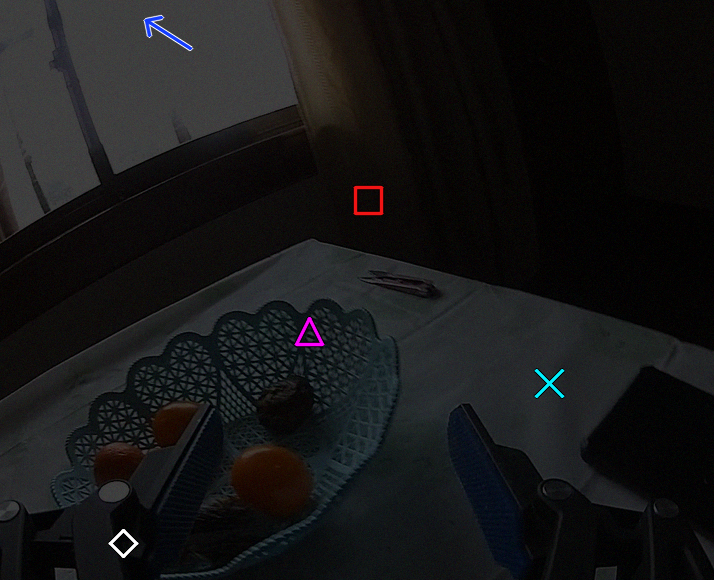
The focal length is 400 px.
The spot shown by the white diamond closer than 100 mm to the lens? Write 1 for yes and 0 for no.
1
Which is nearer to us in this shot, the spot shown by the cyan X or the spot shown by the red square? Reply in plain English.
The spot shown by the cyan X sits closer.
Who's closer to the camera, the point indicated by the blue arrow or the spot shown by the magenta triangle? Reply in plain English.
Going with the spot shown by the magenta triangle.
